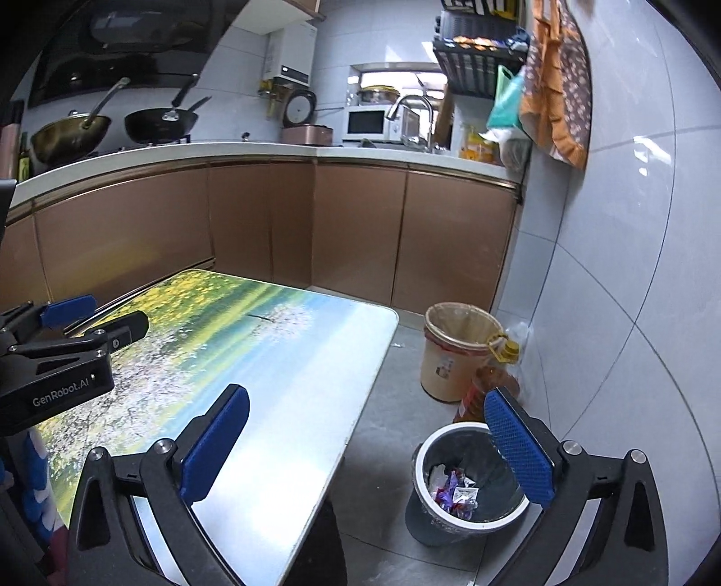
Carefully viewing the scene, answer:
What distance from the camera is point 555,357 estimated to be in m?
0.573

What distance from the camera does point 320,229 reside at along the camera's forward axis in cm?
131.2

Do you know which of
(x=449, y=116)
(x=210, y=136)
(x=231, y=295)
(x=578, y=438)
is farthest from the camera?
(x=449, y=116)

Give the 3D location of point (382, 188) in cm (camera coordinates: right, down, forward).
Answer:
(6.7, -51.0, 110.8)

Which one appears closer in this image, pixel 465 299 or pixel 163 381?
pixel 163 381

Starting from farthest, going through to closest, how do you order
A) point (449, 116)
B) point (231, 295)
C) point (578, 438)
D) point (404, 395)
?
point (449, 116) → point (404, 395) → point (231, 295) → point (578, 438)

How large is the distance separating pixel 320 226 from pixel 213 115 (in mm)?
911

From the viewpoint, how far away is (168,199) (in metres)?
0.595

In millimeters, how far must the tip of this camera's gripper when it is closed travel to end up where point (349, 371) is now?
249

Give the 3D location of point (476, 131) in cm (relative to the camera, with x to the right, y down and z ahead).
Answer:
(61.5, -98.5, 124.0)

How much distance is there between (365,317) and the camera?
50.0 centimetres

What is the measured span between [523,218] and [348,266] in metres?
0.829

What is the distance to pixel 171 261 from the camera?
67.4 cm

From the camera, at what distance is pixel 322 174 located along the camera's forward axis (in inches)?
46.79

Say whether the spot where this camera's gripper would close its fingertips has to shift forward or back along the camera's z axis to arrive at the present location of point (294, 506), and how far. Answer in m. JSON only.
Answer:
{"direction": "forward", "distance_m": 0.069}

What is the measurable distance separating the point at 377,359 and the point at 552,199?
0.784 meters

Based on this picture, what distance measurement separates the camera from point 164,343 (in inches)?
14.66

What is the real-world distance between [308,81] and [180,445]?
2.088 metres

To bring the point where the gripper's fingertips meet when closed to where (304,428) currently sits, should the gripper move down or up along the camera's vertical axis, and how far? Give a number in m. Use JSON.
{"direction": "down", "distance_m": 0.096}

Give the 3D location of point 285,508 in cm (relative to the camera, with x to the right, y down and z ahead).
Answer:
(-7.3, 18.0, 19.5)

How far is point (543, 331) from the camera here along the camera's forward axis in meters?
0.729

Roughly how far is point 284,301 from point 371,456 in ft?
1.676

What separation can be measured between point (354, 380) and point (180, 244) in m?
0.699

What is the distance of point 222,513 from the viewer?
175mm

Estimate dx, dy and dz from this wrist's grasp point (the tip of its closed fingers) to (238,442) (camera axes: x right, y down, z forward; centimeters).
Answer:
(-13.9, 10.8, 12.1)

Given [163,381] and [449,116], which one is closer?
[163,381]

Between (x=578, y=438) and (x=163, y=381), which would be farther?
(x=578, y=438)
